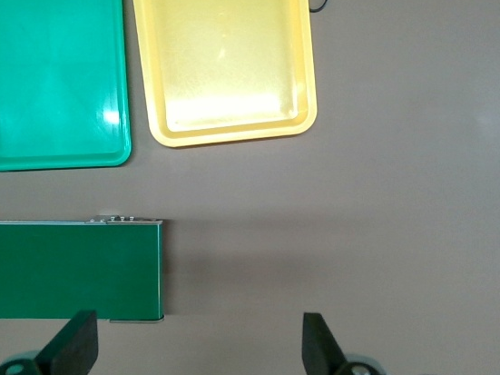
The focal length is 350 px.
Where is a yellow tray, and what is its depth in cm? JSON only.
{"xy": [227, 51], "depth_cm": 56.3}
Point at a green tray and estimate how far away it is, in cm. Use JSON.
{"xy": [41, 34], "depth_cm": 56.0}
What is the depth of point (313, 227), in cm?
59.5
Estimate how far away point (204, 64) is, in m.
0.566
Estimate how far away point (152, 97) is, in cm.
55.4
